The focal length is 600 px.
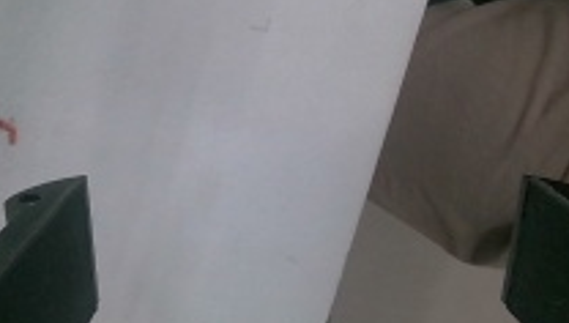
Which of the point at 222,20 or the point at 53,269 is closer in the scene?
the point at 53,269

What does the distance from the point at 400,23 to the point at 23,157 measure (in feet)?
0.502

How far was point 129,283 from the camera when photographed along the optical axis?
9.50 inches

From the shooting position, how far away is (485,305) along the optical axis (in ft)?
3.444

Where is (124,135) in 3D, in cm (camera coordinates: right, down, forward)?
(-6.1, -1.0, 22.6)

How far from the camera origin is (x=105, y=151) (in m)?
0.226

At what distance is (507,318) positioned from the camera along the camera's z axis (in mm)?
1069

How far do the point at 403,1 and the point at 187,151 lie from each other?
0.101 meters

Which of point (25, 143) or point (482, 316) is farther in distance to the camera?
point (482, 316)

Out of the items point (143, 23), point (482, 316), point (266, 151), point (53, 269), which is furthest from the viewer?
point (482, 316)

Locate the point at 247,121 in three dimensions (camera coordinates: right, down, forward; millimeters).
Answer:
(-15, -15, 234)

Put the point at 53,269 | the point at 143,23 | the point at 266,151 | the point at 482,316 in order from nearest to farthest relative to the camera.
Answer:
the point at 53,269 < the point at 143,23 < the point at 266,151 < the point at 482,316

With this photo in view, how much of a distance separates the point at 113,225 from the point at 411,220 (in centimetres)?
27.5

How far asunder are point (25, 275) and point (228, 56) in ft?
0.517

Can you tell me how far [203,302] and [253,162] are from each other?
0.212 ft

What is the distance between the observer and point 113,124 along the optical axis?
0.224m

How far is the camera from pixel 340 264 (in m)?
0.258

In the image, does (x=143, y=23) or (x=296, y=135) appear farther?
(x=296, y=135)

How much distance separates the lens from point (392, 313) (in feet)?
3.324

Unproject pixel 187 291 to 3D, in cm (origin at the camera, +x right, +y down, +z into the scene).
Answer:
(-4.1, 5.5, 24.7)

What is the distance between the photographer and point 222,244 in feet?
0.803

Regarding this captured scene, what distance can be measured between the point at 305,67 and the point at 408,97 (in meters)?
0.181

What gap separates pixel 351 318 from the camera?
3.278 ft
